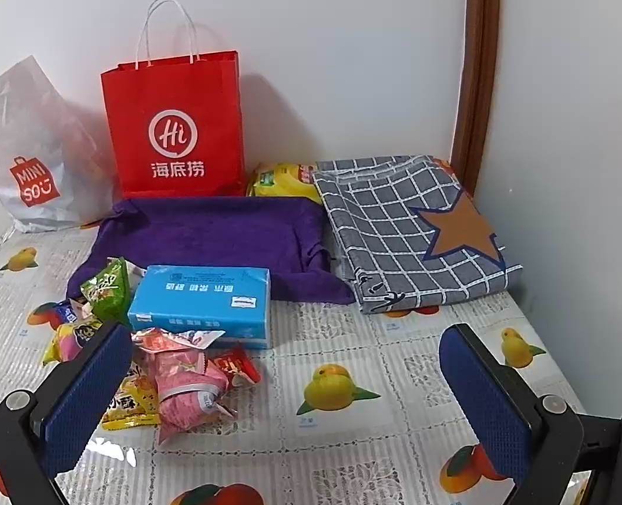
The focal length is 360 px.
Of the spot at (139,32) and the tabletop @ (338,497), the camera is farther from the spot at (139,32).
